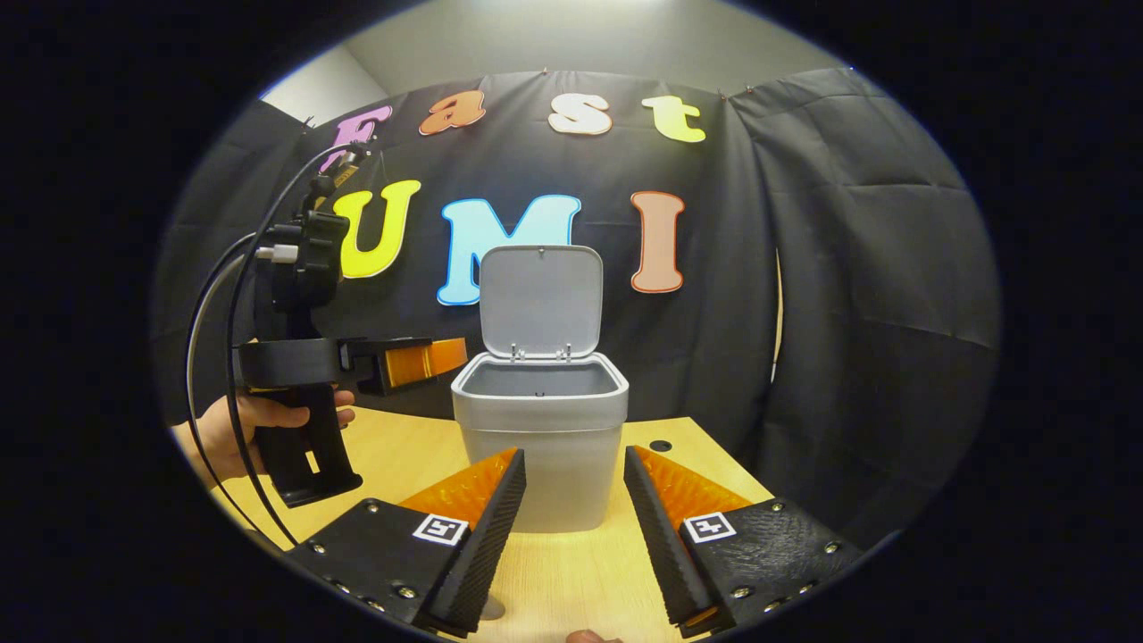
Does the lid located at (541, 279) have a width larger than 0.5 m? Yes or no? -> No
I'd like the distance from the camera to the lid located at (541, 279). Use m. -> 0.428 m
